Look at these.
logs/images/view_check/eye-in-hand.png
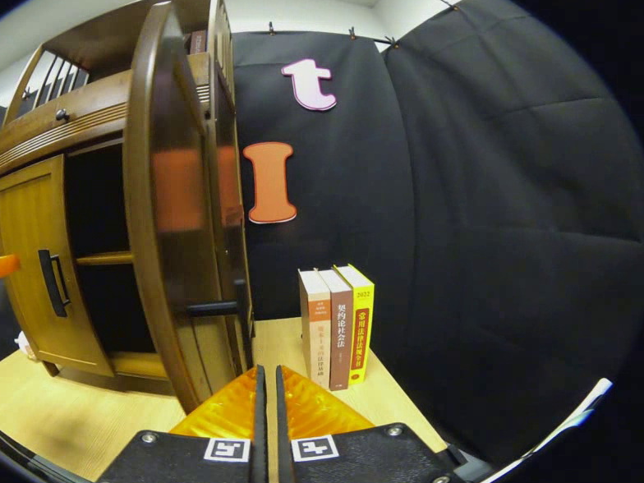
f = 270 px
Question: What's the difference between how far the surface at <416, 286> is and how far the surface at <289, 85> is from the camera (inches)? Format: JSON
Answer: {"result_in": 8.6}

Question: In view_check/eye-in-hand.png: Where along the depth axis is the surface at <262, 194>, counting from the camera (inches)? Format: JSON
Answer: {"result_in": 37.8}

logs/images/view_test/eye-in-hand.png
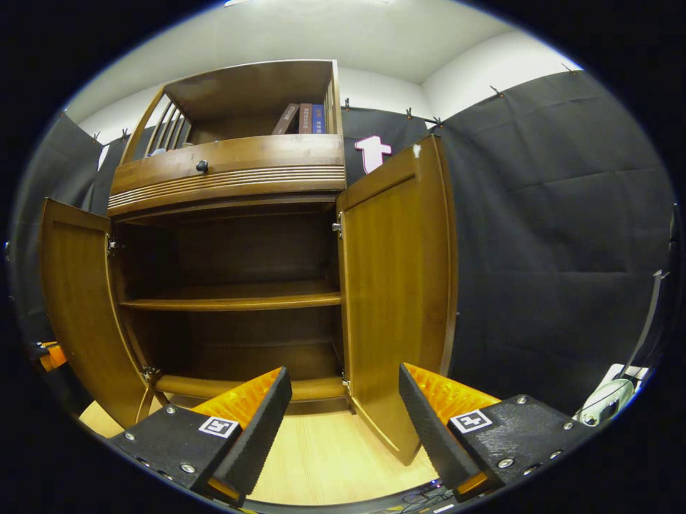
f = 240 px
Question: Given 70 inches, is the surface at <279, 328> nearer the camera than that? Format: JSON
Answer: {"result": true}

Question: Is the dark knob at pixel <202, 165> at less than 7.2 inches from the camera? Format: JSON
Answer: {"result": false}

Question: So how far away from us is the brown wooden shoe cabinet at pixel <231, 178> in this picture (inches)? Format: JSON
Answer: {"result_in": 15.6}

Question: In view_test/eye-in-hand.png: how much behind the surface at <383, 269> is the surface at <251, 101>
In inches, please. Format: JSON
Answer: {"result_in": 14.6}

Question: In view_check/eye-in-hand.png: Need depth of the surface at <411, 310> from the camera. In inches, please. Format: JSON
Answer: {"result_in": 46.1}

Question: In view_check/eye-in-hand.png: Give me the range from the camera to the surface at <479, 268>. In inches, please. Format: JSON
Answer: {"result_in": 32.5}

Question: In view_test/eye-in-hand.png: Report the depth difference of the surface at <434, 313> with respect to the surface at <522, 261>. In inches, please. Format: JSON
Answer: {"result_in": -23.2}

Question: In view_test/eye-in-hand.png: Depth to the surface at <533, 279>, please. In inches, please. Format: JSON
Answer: {"result_in": 28.3}

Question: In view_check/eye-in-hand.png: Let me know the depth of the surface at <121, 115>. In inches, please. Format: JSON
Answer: {"result_in": 11.6}

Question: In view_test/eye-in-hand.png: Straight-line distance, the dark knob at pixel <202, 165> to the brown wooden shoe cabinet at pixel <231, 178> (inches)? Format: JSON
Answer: {"result_in": 3.0}

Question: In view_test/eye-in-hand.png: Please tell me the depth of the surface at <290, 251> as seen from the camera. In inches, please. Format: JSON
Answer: {"result_in": 32.9}

